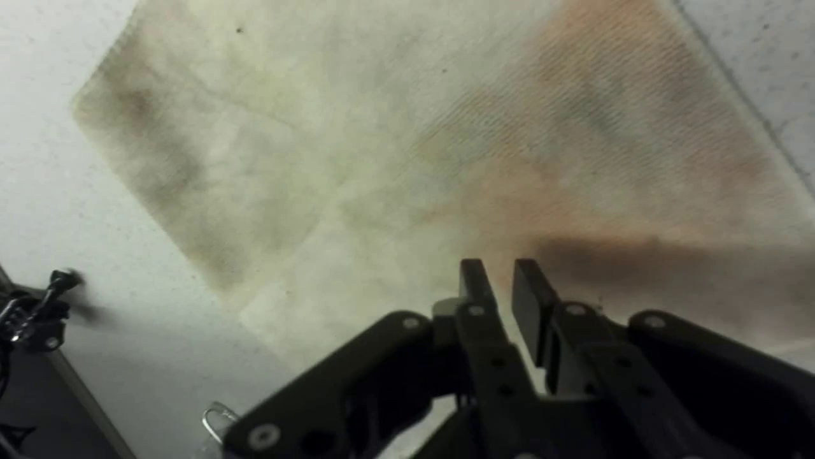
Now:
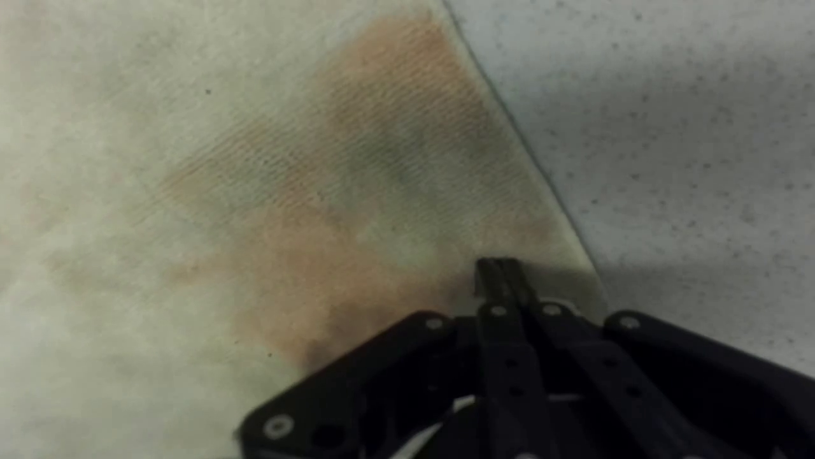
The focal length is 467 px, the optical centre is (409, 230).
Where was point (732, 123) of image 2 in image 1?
out of view
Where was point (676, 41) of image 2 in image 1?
out of view
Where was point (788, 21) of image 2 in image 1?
out of view
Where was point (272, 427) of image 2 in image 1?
on the gripper
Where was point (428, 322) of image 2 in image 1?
on the gripper
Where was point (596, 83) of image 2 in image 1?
out of view
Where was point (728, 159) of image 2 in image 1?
out of view
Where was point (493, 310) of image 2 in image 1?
on the gripper
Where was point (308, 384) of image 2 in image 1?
on the gripper
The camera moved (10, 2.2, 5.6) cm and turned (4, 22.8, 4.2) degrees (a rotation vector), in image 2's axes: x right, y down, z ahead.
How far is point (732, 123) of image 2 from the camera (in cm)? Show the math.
Match in image 1: out of view, so can't triangulate
Depth ≈ 15.0 cm
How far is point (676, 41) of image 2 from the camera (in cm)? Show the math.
Match in image 1: out of view, so can't triangulate
Depth ≈ 13.8 cm
